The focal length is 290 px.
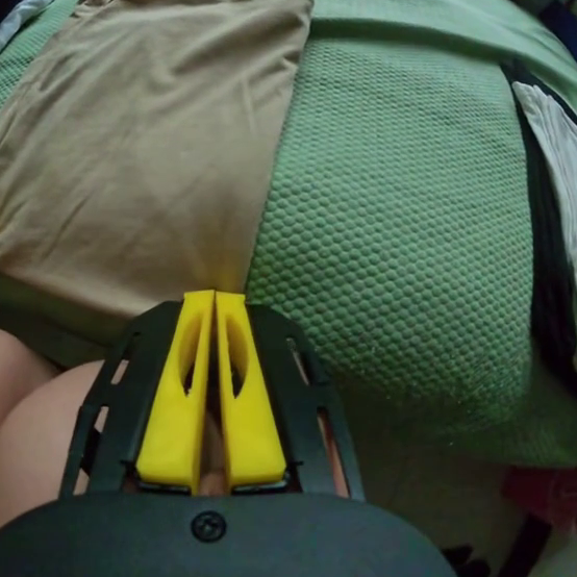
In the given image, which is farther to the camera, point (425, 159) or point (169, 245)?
point (425, 159)

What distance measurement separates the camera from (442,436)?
22.0cm

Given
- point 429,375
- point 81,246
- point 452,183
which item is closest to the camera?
point 81,246

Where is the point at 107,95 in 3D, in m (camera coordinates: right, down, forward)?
(-0.145, -0.174, 0.191)

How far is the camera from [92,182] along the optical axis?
0.566 ft

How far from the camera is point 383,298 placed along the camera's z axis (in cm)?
18.9

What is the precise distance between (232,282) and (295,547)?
15.2 centimetres

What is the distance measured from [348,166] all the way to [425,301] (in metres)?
0.108

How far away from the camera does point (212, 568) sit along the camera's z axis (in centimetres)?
3.4

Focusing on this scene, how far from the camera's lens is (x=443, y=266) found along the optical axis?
198mm

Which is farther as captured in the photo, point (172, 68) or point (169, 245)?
point (172, 68)

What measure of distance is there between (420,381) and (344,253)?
10.4cm

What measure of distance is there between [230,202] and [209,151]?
0.044 m

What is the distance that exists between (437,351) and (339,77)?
245mm

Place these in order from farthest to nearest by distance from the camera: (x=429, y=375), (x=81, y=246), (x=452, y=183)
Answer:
(x=452, y=183) → (x=429, y=375) → (x=81, y=246)

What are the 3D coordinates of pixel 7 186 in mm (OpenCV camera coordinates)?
(-235, -96, 167)

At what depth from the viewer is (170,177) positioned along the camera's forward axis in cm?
17.9

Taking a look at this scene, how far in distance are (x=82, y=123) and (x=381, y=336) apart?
28.3 cm

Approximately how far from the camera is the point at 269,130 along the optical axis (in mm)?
200

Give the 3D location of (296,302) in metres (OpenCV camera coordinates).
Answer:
(0.005, 0.008, 0.183)

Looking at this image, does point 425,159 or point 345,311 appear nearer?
point 345,311

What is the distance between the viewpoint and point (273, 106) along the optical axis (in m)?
0.208

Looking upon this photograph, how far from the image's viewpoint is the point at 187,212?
0.177 metres
